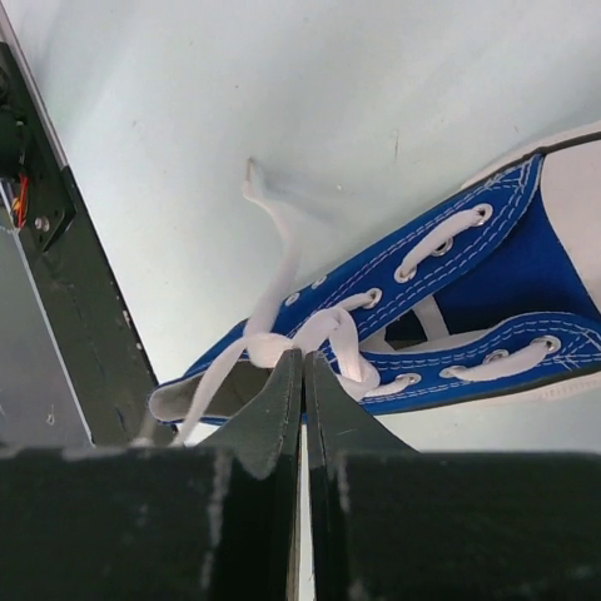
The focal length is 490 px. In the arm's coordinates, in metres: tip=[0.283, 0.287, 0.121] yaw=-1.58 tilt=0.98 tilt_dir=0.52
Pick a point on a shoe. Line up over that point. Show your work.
Shoe: at (546, 282)
Going straight down, the gripper lands at: (369, 341)
Offset right in the image: about 0.055 m
Offset up in the image: about 0.023 m
Image right, in the arm's axes = (cos(yaw), sin(yaw)) = (cos(-1.58), sin(-1.58)) = (-0.009, -1.000)
Image up, in the arm's axes = (-sin(yaw), cos(yaw)) = (1.000, -0.009)
Move = offset right * image right + offset up * image up = 0.055 * (-0.009, -1.000) + 0.023 * (1.000, -0.009) = (0.023, -0.055) m
Target = tip + move = (0.283, 0.287) + (0.023, -0.055) = (0.306, 0.232) m
Distance to move = sqrt(0.023^2 + (-0.055)^2) = 0.060 m
Lined up before the move (within 0.02 m)? 0.060 >= 0.02, so no
